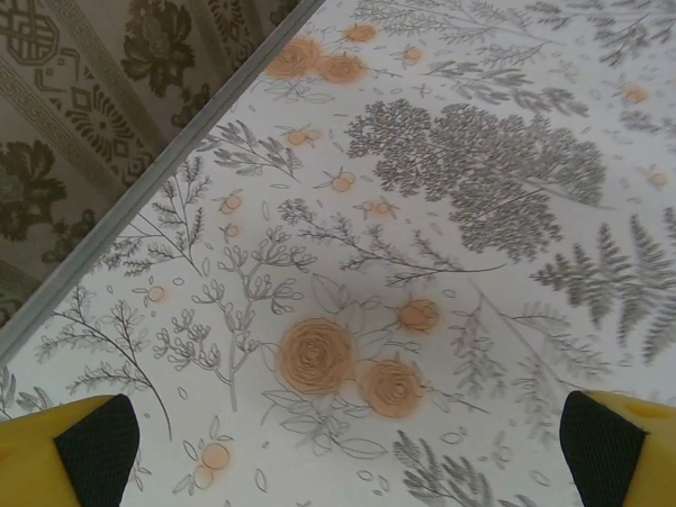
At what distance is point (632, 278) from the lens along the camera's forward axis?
0.736ft

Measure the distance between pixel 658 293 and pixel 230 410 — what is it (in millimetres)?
223

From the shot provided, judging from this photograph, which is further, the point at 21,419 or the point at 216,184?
the point at 216,184

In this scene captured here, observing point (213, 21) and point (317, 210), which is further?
point (213, 21)

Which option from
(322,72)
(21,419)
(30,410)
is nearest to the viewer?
(21,419)

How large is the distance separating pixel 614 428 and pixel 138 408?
210 millimetres

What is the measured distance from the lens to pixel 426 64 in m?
0.306

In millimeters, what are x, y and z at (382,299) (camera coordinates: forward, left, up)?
(232, -24, -24)

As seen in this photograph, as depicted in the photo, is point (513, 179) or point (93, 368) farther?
point (513, 179)

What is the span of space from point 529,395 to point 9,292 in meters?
0.323

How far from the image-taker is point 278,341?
22.7cm

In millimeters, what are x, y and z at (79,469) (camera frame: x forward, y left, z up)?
(75, 45, -37)

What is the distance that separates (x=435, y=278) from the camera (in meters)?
0.235

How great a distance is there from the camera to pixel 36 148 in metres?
0.265

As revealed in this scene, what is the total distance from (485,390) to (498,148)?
5.76 inches

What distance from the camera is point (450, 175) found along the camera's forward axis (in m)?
0.263

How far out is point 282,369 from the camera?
8.66 inches

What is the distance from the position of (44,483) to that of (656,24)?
40.8cm

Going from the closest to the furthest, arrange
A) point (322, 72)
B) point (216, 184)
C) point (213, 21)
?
point (216, 184) → point (322, 72) → point (213, 21)

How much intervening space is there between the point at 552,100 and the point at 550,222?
93 millimetres

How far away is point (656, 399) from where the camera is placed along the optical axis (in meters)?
0.198

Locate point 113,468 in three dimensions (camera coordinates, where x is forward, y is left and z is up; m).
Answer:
(0.085, 0.044, -0.042)

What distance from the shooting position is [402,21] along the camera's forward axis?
329mm
